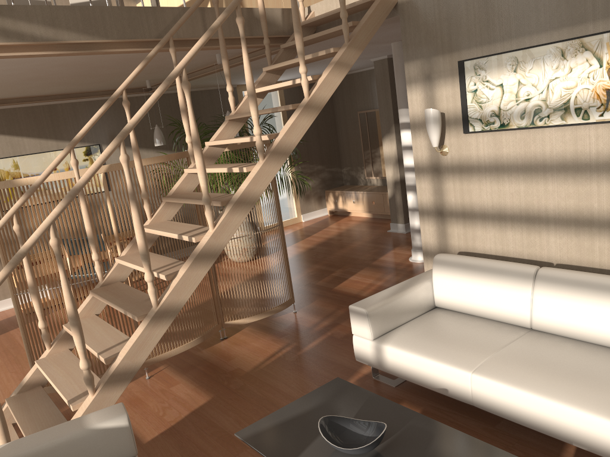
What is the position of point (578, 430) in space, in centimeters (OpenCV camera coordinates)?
(119, 88, 230)

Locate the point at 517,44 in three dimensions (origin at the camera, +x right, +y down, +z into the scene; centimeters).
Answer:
(130, -113, 324)

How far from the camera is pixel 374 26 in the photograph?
3726 millimetres

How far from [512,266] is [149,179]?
5.59 metres

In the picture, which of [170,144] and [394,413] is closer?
[394,413]

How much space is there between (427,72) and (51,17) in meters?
2.56

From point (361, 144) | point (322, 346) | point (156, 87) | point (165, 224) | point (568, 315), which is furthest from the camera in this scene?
point (361, 144)

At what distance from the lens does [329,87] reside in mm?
3511

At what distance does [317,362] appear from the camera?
154 inches

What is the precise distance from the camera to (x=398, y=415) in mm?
2577

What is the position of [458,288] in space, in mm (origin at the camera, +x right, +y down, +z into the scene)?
(994, 388, 3424)

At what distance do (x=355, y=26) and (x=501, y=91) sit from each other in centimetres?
111

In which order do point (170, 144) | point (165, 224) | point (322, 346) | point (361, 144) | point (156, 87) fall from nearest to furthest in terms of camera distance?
point (165, 224), point (322, 346), point (156, 87), point (170, 144), point (361, 144)

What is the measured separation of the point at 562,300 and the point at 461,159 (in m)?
1.27

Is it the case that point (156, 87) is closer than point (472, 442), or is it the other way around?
point (472, 442)

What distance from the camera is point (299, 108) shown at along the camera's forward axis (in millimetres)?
3420

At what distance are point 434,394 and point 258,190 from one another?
166cm

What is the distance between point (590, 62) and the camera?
9.62 feet

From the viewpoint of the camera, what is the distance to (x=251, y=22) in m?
4.33

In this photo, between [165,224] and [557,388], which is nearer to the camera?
[557,388]

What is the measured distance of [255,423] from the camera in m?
2.68

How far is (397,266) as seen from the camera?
233 inches

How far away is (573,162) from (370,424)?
6.48 feet
